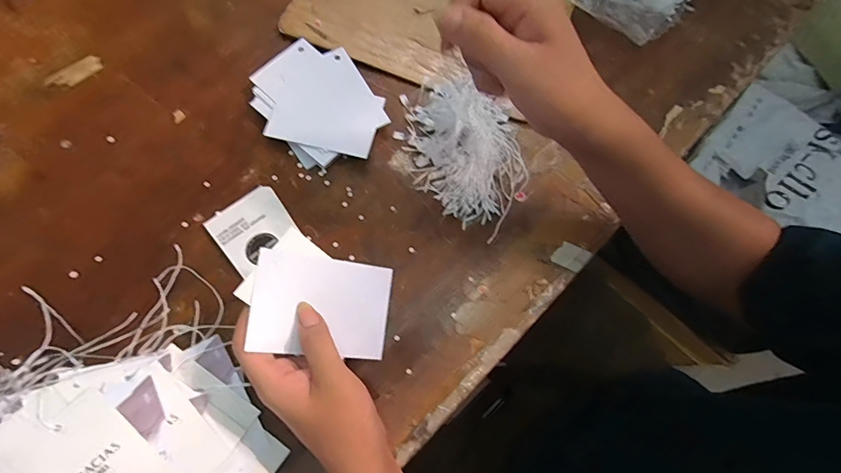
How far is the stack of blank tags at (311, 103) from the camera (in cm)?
41.8
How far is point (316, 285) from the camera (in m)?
0.31
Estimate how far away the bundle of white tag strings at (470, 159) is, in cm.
40.8
